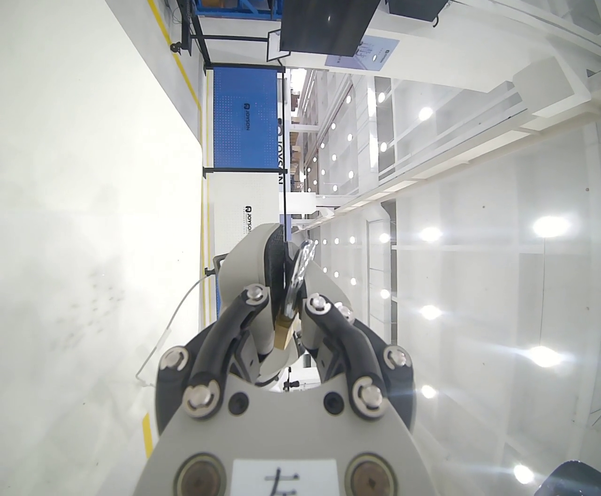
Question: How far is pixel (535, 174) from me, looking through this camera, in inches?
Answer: About 185.9 in from the camera.

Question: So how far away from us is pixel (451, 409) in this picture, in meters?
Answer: Maybe 6.873 m.

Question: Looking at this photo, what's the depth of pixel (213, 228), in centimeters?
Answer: Around 315.4 cm.

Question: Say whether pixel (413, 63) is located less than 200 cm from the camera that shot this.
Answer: No

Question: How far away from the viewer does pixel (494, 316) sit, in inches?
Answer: Roughly 228.2 in from the viewpoint.

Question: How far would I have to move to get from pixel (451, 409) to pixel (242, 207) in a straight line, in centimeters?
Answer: Close to 907.5 cm.

